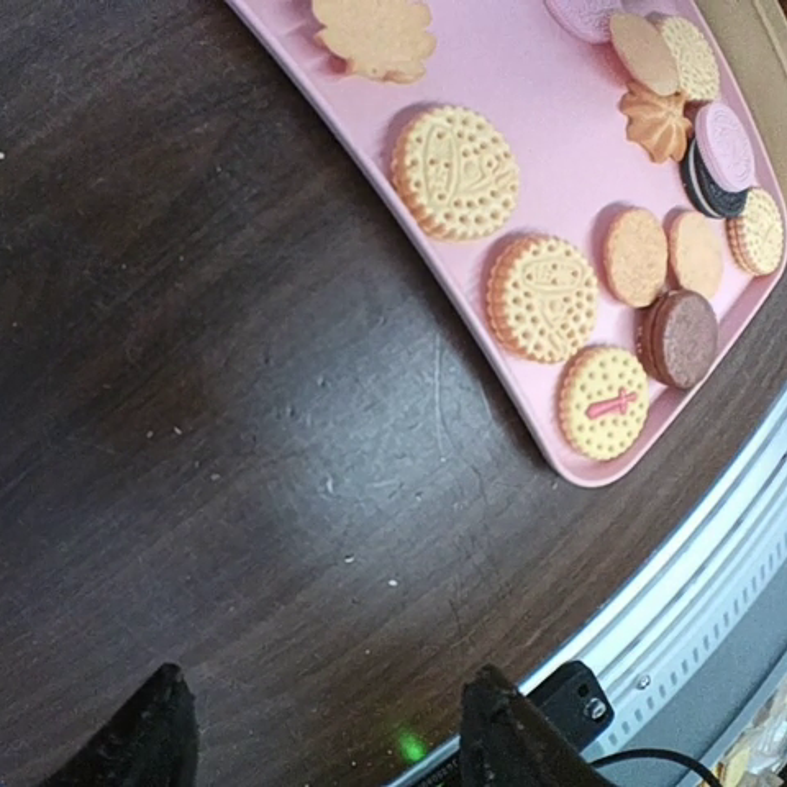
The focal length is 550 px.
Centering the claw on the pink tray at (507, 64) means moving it 6.9 centimeters to the right and 13.6 centimeters up.
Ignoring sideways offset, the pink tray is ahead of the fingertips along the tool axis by 15.5 centimeters.
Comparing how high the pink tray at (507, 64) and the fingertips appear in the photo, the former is higher.
